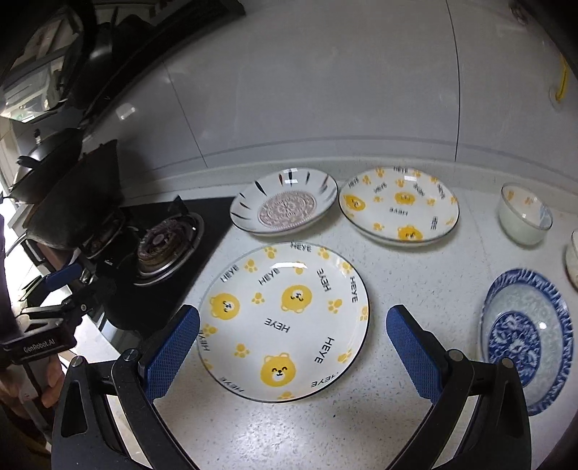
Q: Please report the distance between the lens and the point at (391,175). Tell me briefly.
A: The camera is separated from the point at (391,175) by 0.390 m.
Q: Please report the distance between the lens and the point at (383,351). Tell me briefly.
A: The camera is separated from the point at (383,351) by 0.199 m.
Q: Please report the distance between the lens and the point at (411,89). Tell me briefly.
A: The camera is separated from the point at (411,89) by 0.271 m.
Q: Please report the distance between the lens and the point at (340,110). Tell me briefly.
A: The camera is separated from the point at (340,110) by 0.353 m.
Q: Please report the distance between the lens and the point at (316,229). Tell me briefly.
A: The camera is separated from the point at (316,229) by 0.355 m.
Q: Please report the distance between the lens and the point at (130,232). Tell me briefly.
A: The camera is separated from the point at (130,232) by 0.522 m.
